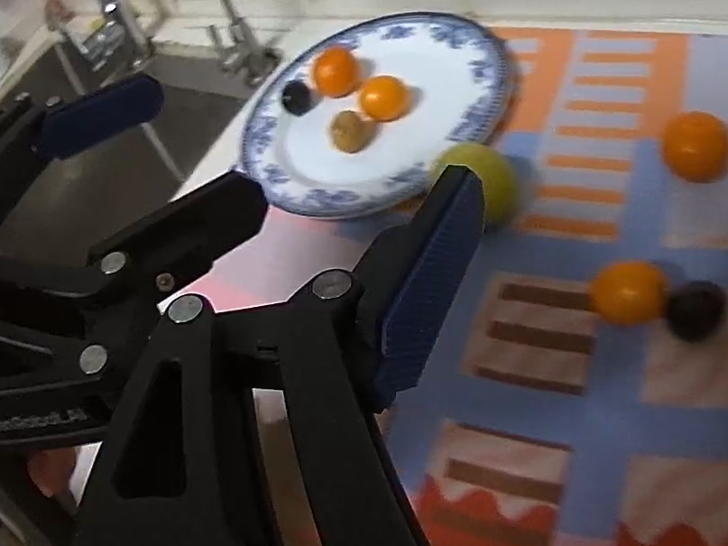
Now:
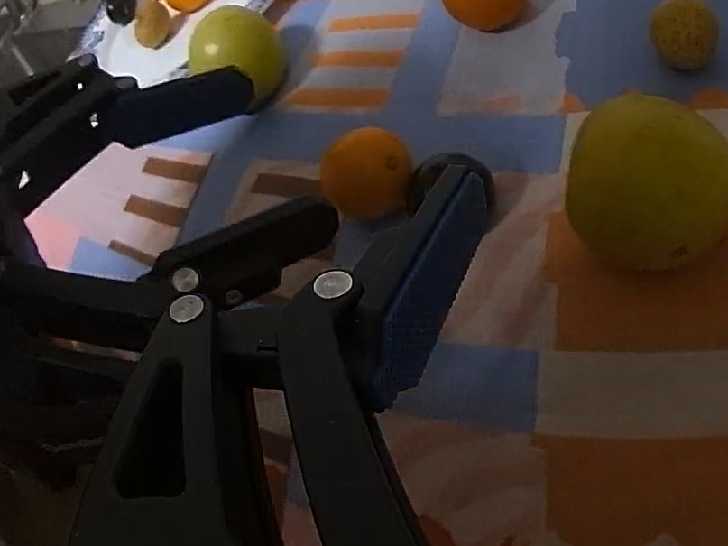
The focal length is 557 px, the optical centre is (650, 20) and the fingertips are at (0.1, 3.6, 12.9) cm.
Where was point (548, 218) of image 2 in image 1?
out of view
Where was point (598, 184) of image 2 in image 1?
out of view
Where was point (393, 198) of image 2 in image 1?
[656, 313]
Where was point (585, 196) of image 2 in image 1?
out of view
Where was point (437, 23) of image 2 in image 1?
[649, 171]
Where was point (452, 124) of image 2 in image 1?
[677, 254]
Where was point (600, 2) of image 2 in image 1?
out of view
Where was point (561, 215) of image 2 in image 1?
out of view
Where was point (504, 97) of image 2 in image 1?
[716, 235]
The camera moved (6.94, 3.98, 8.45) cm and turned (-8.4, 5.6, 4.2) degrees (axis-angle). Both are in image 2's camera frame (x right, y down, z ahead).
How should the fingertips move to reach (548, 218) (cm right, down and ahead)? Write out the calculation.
Match in image 1: out of view, so can't triangulate
Depth by eye ~ 16.8 cm
Right of the camera ~ -3.3 cm
Down from the camera ~ 6.3 cm
From the fingertips = (right, down, depth) - fingertips = (-3.3, 6.3, 16.8) - (0.1, 3.6, 12.9) = (-3.4, 2.7, 3.9) cm
Between the fingers? no
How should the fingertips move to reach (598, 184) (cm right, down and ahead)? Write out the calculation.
Match in image 1: out of view, so can't triangulate
Depth by eye ~ 13.4 cm
Right of the camera ~ -1.3 cm
Down from the camera ~ 4.1 cm
From the fingertips = (right, down, depth) - fingertips = (-1.3, 4.1, 13.4) - (0.1, 3.6, 12.9) = (-1.4, 0.5, 0.5) cm
Between the fingers? yes
